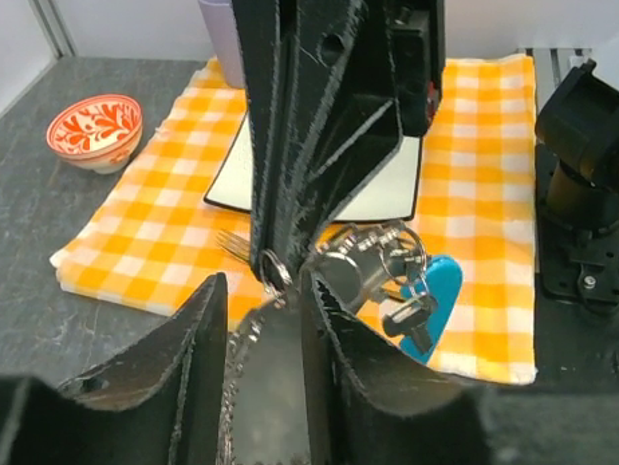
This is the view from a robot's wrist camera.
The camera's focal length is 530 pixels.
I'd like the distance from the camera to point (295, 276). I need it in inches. 7.2 inches
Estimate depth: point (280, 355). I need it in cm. 18.2 centimetres
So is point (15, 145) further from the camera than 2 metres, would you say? no
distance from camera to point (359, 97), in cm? 19.6 centimetres
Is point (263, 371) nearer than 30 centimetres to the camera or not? yes
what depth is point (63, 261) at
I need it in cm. 51.1 centimetres
